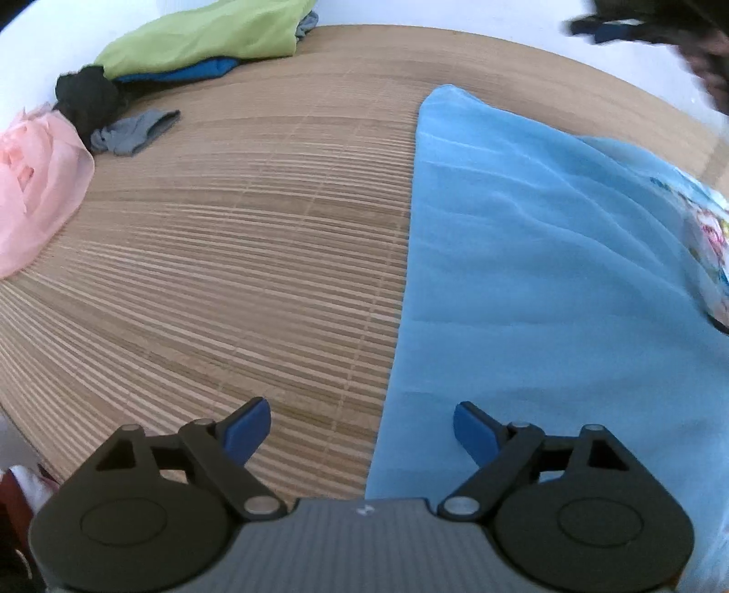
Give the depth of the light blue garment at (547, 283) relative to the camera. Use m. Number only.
0.189
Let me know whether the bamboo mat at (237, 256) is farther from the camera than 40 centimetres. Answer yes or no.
no
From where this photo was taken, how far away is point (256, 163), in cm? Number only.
27.3
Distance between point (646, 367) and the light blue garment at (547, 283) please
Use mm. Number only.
88
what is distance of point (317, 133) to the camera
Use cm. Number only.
28.9
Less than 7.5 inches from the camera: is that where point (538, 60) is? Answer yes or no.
no
